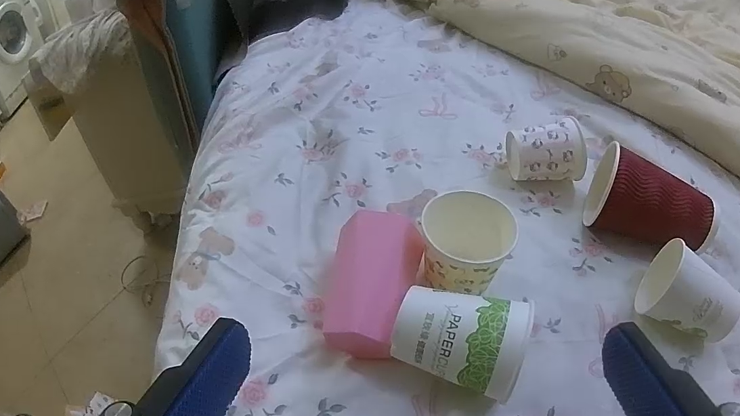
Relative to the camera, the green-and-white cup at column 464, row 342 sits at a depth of 24 cm.
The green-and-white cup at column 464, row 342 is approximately 6 cm in width.
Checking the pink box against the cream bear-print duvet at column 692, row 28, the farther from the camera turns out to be the cream bear-print duvet.
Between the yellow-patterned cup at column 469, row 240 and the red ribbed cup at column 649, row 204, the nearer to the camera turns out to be the yellow-patterned cup.
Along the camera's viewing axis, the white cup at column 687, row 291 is 27 cm out.
